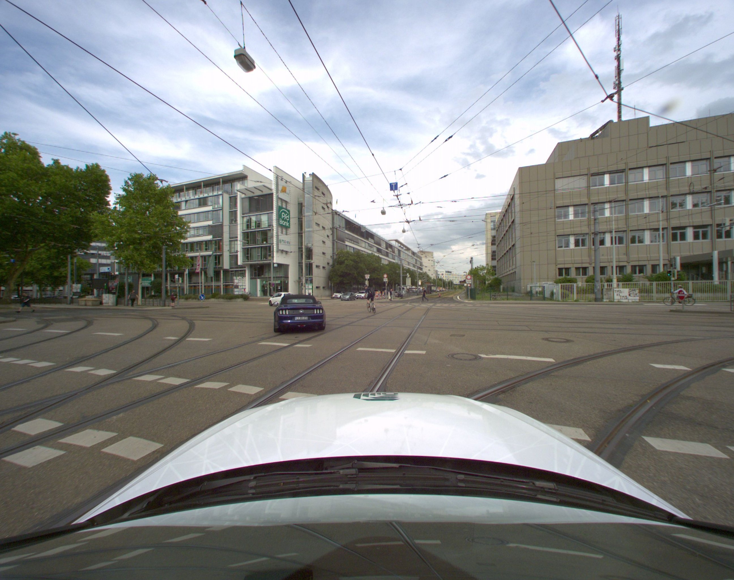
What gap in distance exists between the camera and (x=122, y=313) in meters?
22.3

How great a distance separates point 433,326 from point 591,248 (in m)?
45.4

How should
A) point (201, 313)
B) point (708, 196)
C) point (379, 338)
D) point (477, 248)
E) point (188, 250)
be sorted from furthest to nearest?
1. point (188, 250)
2. point (708, 196)
3. point (477, 248)
4. point (201, 313)
5. point (379, 338)

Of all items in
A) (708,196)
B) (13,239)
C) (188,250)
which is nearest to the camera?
(13,239)

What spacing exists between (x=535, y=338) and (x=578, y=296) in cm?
3169

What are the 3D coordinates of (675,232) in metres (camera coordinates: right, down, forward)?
(47.89, -8.68, 43.31)

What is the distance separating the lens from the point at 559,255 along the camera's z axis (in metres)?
44.4

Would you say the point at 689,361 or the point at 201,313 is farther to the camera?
the point at 201,313

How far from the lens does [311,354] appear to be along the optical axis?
657cm

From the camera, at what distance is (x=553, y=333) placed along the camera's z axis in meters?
9.25

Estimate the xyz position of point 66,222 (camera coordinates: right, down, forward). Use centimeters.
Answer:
(-3989, -849, 3591)

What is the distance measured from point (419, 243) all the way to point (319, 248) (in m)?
37.0

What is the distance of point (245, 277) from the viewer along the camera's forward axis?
56997 millimetres

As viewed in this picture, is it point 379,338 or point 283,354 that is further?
point 379,338

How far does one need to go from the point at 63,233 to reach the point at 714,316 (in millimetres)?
62615

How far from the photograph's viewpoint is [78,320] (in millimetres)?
16430

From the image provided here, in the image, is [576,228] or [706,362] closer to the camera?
[706,362]

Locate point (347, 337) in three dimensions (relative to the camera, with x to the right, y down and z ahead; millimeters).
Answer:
(-784, 1572, 8849)

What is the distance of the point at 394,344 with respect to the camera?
7668mm

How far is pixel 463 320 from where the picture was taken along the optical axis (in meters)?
13.4

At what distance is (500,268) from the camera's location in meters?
79.7

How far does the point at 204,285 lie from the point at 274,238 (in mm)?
21980

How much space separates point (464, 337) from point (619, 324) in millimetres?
7815
